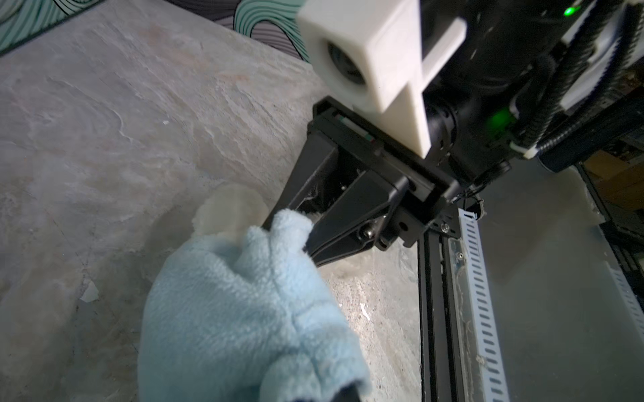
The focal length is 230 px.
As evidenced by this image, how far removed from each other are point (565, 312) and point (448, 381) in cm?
29.1

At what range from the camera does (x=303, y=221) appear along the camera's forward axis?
0.12m

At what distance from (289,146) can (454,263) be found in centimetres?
34.3

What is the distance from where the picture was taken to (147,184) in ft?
1.02

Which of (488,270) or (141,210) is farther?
(488,270)

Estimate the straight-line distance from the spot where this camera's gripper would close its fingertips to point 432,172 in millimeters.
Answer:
96

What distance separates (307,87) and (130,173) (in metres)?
0.37

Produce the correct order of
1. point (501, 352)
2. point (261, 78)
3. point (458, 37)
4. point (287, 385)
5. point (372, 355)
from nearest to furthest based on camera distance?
1. point (287, 385)
2. point (458, 37)
3. point (372, 355)
4. point (501, 352)
5. point (261, 78)

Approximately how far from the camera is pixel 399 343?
11.82 inches

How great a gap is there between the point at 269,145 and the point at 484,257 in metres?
0.43

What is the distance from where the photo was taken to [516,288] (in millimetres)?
394

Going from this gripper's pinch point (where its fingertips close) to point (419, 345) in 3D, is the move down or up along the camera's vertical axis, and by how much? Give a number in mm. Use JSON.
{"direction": "down", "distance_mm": 126}

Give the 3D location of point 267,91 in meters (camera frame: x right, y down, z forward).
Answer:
(-0.103, -0.222, 0.464)

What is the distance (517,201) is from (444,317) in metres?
0.36

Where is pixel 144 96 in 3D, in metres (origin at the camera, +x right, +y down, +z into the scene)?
(-0.290, -0.172, 0.377)

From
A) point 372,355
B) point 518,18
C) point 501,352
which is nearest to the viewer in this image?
point 518,18

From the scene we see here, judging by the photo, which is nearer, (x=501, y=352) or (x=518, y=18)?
(x=518, y=18)

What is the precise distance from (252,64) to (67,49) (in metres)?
0.30

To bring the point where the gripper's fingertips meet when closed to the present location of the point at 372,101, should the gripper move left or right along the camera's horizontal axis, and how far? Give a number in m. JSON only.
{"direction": "right", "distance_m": 0.019}

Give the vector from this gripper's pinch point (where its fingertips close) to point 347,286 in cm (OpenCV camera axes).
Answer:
(4.4, 5.4, 22.4)

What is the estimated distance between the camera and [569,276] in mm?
443

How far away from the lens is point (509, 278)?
15.77 inches

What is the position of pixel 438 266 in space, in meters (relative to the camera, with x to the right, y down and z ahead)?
(0.202, 0.092, 0.375)

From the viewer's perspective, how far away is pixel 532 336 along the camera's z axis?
0.36 metres

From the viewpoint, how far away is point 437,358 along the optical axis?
304 millimetres

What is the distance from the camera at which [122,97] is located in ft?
1.20

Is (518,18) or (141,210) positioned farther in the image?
(141,210)
